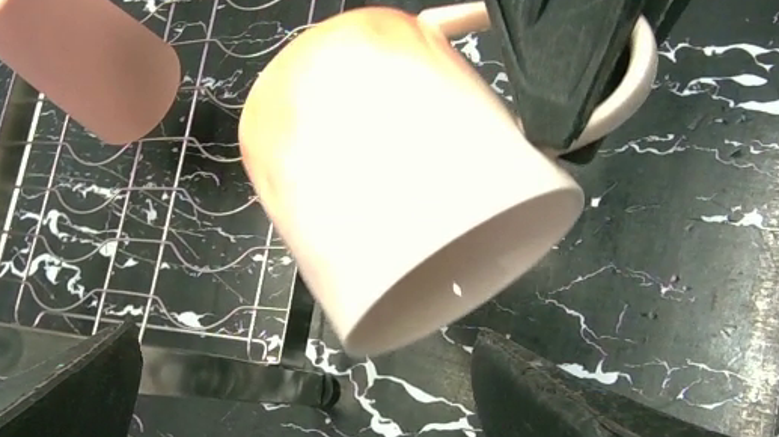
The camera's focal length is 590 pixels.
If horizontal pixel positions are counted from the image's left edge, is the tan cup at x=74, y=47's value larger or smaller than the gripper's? smaller
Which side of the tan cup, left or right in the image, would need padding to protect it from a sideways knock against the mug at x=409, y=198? right
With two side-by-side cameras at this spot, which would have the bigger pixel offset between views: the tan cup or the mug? the mug
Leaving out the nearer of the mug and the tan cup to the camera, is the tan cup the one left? yes
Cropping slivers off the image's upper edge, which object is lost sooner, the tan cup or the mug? the tan cup
